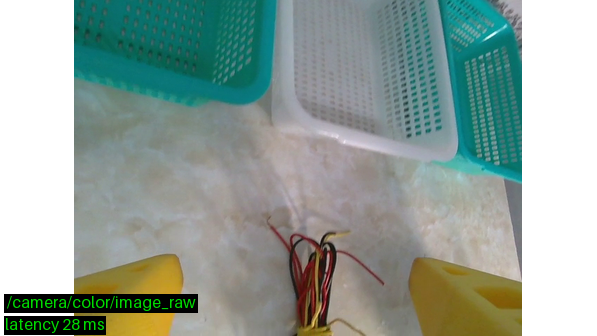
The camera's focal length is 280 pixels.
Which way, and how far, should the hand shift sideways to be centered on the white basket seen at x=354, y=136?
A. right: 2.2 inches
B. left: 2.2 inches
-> A
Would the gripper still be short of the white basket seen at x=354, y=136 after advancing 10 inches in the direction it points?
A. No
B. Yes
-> A
